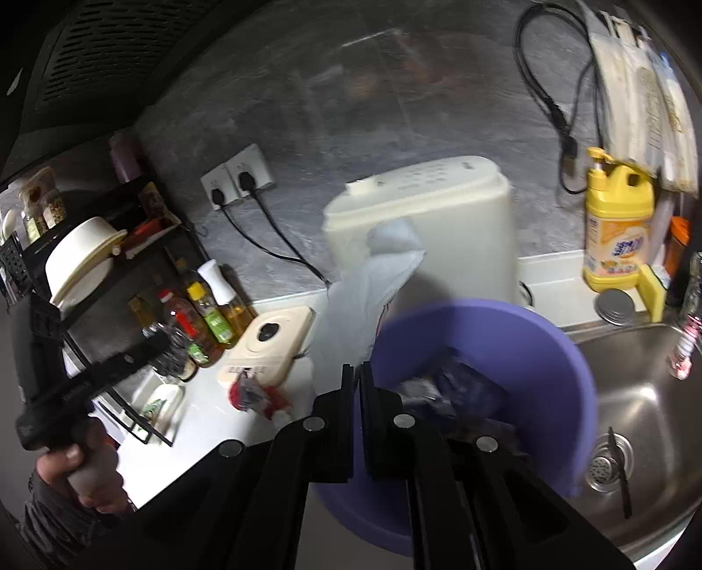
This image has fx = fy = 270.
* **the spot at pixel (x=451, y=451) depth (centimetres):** 7
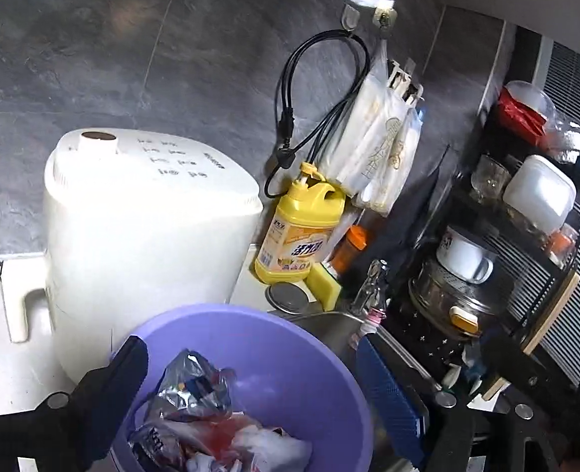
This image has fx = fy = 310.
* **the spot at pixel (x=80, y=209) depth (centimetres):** 17
